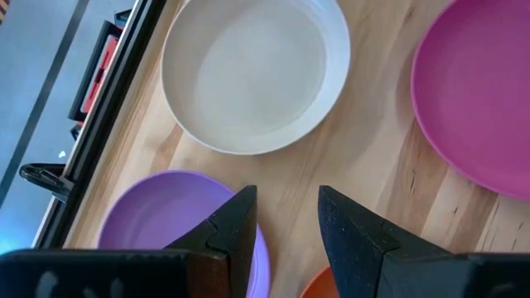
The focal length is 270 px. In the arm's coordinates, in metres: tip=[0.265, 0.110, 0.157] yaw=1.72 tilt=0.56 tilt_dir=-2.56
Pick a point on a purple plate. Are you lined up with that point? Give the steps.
Purple plate: at (166, 204)
Going straight down, the gripper lands at: (319, 194)
Error right in the picture ≈ -0.167 m
Error up in the picture ≈ -0.010 m
Picture right, in the arm's axes = (cos(yaw), sin(yaw)) = (cos(1.72), sin(1.72)) = (-0.149, 0.989)
Picture up, in the arm's axes = (-sin(yaw), cos(yaw)) = (-0.989, -0.149)
Move = error right × picture right + error up × picture up = -0.167 × (-0.149, 0.989) + (-0.010) × (-0.989, -0.149) = (0.035, -0.164) m
New position = tip + move = (0.265, 0.110) + (0.035, -0.164) = (0.300, -0.054) m
Length of the move = √(0.035² + (-0.164)²) = 0.168 m
Lined up (within 0.02 m)? 0.168 ≥ 0.02, so no
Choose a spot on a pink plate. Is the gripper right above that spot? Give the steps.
Pink plate: at (472, 60)
Going straight down, the gripper lands at: (319, 194)
Error right in the picture ≈ 0.145 m
Error up in the picture ≈ 0.123 m
Picture right, in the arm's axes = (cos(yaw), sin(yaw)) = (cos(1.72), sin(1.72)) = (-0.149, 0.989)
Picture up, in the arm's axes = (-sin(yaw), cos(yaw)) = (-0.989, -0.149)
Move = error right × picture right + error up × picture up = 0.145 × (-0.149, 0.989) + 0.123 × (-0.989, -0.149) = (-0.143, 0.125) m
New position = tip + move = (0.265, 0.110) + (-0.143, 0.125) = (0.122, 0.235) m
Length of the move = √((-0.143)² + 0.125²) = 0.190 m
Lined up (within 0.02 m)? 0.190 ≥ 0.02, so no
